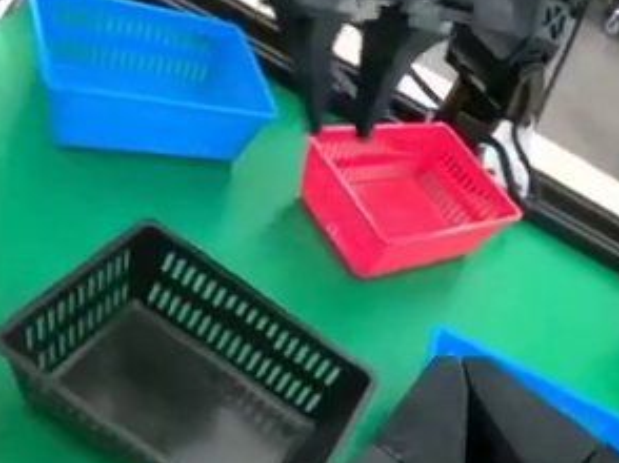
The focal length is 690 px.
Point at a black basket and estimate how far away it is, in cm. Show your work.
Location: (152, 350)
Opposite edges: (124, 456), (241, 280)
Size in pixels = √((241 − 124)² + (456 − 280)²) = 211 px
Real size ≈ 10.7 cm
Distance from the camera = focal length × real size ÷ size in pixels = 690 × 10.7 ÷ 211 = 35.0 cm
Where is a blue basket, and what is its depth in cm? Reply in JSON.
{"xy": [152, 74], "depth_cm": 51.9}
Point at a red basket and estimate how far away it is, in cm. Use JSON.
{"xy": [405, 200], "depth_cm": 57.1}
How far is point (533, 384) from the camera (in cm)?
41.3
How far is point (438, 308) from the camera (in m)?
0.505
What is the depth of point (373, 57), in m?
0.376
